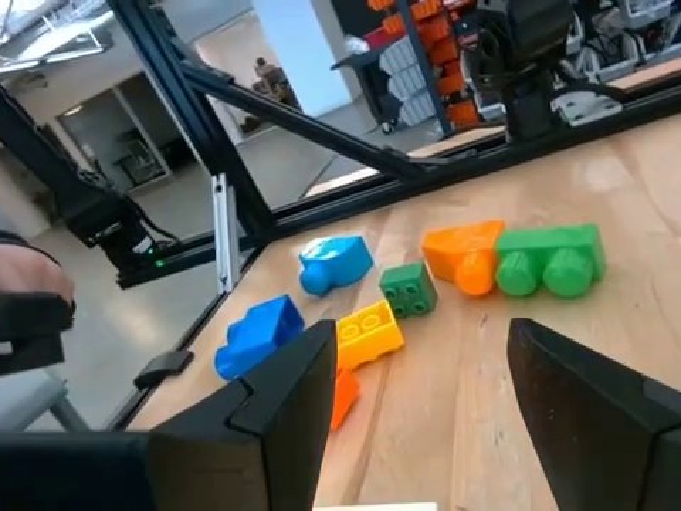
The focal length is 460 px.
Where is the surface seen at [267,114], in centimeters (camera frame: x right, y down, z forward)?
(-8.2, -16.0, 52.8)

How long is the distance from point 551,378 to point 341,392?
8.00 inches

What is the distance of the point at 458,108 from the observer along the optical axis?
7.843ft

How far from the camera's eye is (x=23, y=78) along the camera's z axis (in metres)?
4.202

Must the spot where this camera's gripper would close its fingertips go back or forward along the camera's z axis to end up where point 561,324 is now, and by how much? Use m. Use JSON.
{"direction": "forward", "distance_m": 0.149}

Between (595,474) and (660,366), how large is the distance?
0.584 feet

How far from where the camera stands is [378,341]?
296 millimetres

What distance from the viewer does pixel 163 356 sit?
0.444 metres

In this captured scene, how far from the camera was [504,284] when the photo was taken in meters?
0.291

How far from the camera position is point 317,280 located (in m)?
0.411

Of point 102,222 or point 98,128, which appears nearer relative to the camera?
point 102,222

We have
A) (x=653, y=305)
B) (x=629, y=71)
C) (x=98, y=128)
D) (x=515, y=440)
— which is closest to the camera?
(x=515, y=440)

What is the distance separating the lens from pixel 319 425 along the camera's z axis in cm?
8.6

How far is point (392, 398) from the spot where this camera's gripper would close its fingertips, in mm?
175

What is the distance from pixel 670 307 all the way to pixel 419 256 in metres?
0.208

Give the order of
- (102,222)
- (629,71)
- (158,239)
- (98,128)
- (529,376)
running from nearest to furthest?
1. (529,376)
2. (102,222)
3. (158,239)
4. (629,71)
5. (98,128)

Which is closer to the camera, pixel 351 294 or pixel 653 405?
pixel 653 405

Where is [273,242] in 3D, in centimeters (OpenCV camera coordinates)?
(-8.8, -1.8, 61.5)

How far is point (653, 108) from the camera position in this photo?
422 millimetres

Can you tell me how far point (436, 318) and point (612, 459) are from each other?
25.7 centimetres

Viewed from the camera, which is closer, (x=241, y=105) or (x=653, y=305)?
(x=653, y=305)

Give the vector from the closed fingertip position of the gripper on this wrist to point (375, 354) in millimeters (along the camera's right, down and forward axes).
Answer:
(4, 45, 191)

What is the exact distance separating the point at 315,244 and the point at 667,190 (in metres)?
0.297

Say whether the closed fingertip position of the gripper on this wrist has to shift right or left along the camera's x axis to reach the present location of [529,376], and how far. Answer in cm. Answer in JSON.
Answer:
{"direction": "right", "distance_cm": 1.9}

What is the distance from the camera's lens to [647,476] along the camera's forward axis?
0.180ft

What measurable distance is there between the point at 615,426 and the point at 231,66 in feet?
16.861

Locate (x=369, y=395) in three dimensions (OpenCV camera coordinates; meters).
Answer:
(0.018, 0.086, 0.282)
